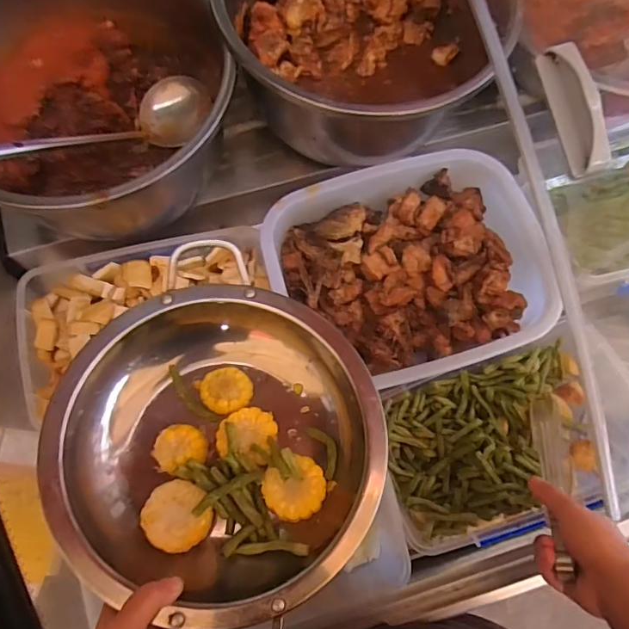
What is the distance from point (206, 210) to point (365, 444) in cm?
45.6

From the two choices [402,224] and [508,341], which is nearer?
[508,341]

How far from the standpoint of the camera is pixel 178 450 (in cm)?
40.0

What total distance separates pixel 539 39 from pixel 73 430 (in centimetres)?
66.6

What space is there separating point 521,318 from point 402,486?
0.253 metres

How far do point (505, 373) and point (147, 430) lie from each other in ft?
1.403

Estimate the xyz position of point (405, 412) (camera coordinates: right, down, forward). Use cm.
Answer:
(11.6, 12.7, 60.2)

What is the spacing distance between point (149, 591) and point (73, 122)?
52.7 cm

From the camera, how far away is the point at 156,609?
321mm

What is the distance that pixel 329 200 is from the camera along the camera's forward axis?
24.03 inches

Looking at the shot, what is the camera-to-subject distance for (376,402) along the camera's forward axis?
1.337ft

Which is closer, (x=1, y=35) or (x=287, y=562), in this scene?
(x=287, y=562)

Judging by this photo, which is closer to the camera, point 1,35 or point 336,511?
point 336,511

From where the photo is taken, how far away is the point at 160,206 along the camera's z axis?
0.577m

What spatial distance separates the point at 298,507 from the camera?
0.386 meters

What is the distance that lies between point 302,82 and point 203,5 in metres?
0.149

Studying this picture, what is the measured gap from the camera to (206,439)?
1.411 ft

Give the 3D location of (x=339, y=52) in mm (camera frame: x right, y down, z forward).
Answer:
(31, -332, 656)

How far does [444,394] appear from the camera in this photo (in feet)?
1.979

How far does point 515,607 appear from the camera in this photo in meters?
1.169

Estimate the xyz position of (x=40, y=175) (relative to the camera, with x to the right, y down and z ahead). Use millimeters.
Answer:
(-303, -151, 541)
